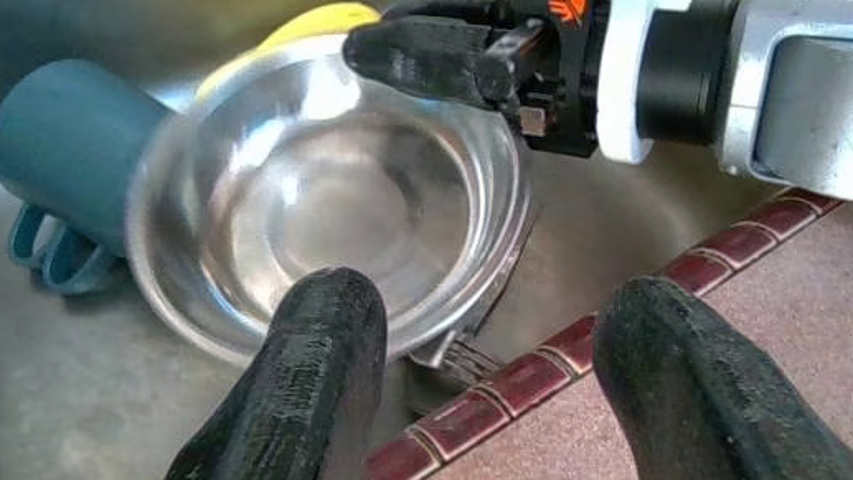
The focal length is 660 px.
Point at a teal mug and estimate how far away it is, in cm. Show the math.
Position in the image: (75, 126)
Opposite edges: (33, 267), (98, 66)
Size in the image = sqrt((98 - 33)^2 + (267 - 66)^2) = 211 px
True size: about 10.6 cm
Depth = focal length * true size / size in the image = 660 * 10.6 / 211 = 33.2 cm
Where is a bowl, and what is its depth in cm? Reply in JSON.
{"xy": [302, 167], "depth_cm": 27.5}
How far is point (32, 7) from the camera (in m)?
0.32
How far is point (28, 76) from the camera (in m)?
0.32
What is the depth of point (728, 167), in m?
0.20
